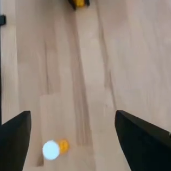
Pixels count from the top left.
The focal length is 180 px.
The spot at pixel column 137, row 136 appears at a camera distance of 8.5 cm.
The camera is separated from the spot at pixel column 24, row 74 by 35.3 cm.
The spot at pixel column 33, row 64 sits 35.4 cm from the camera.
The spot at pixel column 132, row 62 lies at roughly 31.6 cm from the camera.
